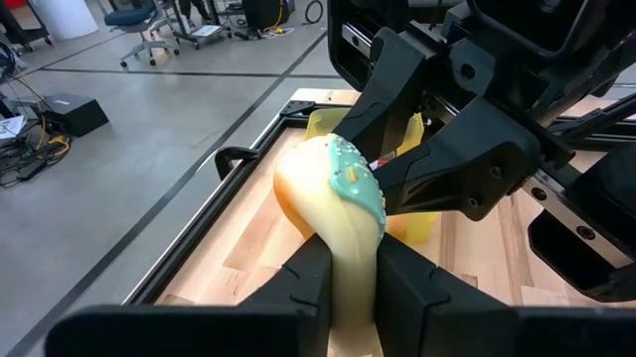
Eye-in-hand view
> Looking at this photo, what's the depth of the surface at (36, 242)?
Approximately 1750 mm
> What's the 3D distance the surface at (117, 282) to the donut at (333, 214)?
Approximately 1754 mm
> Which of the two, the surface at (360, 178) or the surface at (545, 298), is further from the camera?
The surface at (545, 298)
